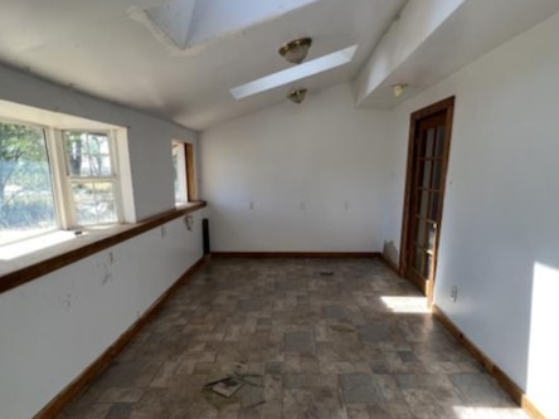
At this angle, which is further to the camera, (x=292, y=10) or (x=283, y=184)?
(x=283, y=184)

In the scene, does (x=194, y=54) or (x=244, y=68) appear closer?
(x=194, y=54)

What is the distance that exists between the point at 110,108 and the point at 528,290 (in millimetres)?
3314

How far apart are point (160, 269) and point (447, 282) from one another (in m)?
2.93

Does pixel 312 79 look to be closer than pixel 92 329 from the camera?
No

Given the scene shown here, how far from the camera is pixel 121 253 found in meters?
2.89

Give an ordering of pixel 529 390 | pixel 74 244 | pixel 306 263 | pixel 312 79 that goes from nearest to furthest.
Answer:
pixel 529 390, pixel 74 244, pixel 312 79, pixel 306 263

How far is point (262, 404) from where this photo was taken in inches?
80.5

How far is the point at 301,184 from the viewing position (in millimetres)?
5484

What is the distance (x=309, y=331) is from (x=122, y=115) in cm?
251

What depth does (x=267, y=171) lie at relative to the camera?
5.47 m

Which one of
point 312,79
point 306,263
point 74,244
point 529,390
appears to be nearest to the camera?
point 529,390

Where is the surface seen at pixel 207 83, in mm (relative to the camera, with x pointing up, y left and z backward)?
(1052, 608, -3101)

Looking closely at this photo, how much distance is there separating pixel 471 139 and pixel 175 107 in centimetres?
273

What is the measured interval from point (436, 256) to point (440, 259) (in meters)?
0.11

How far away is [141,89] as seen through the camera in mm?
2770

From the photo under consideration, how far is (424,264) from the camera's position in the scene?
3994 mm

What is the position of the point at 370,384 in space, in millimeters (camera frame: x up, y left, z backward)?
(-1197, -625, -2224)

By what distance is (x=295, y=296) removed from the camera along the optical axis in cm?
389

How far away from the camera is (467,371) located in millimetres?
2347

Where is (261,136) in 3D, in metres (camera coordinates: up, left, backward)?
(1.07, 0.26, -5.39)

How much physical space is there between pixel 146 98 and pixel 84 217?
1155 millimetres

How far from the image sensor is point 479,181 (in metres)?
2.66
